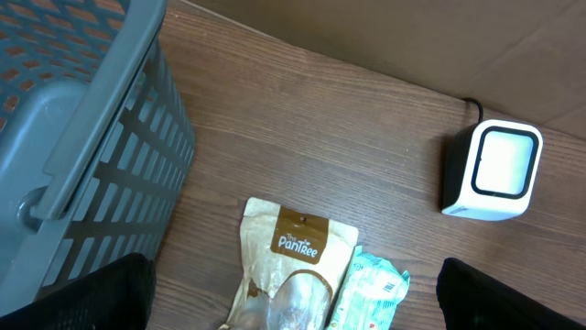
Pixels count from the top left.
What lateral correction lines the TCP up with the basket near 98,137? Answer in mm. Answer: 88 mm left
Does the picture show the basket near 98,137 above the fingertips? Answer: yes
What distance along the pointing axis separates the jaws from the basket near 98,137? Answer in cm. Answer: 5.5 cm
